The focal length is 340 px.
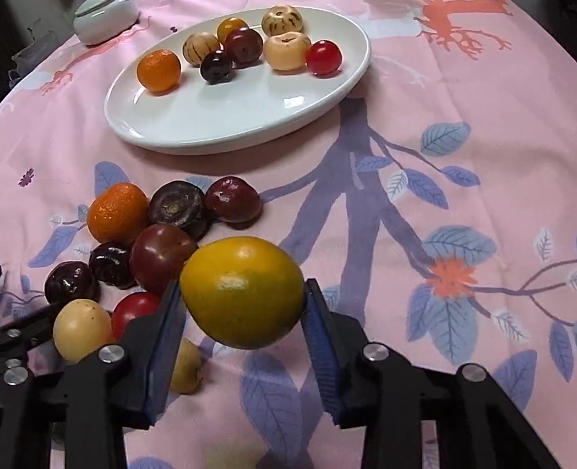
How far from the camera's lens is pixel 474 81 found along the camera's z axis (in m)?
0.245

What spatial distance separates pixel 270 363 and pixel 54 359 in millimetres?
136

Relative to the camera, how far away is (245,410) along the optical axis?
145mm

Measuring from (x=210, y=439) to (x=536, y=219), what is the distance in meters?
0.216

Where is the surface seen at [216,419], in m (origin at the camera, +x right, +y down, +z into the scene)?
(-0.032, 0.090, 0.143)

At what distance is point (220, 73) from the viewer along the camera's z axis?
11.39 inches

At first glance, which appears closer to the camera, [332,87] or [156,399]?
[156,399]

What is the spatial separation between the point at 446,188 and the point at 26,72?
136.1 cm

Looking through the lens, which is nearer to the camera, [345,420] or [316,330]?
[345,420]

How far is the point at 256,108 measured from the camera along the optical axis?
26.8 cm

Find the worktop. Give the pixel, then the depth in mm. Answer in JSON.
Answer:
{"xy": [496, 185], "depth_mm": 190}

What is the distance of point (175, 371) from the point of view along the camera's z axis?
140 mm

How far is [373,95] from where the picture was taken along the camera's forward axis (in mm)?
256

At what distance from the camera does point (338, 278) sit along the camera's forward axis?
0.177 meters

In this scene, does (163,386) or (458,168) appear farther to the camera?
(458,168)

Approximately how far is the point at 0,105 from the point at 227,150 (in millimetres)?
569

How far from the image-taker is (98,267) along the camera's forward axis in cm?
18.0

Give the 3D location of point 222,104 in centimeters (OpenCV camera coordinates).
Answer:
(-5.7, -11.4, 28.0)
